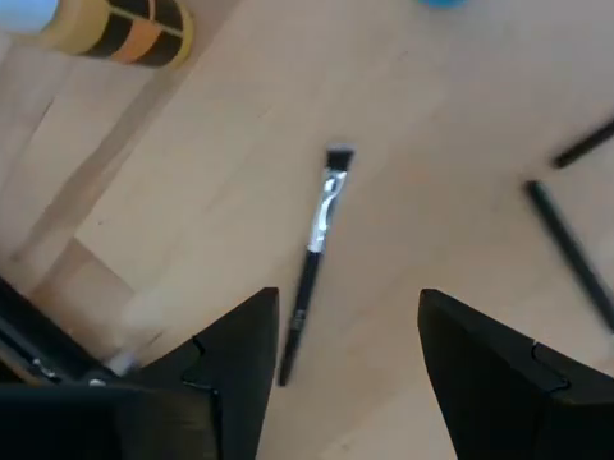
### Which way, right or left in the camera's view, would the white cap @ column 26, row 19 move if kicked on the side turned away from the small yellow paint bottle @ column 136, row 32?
Right.

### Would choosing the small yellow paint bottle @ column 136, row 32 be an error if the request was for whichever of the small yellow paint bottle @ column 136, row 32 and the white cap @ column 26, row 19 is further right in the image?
No.

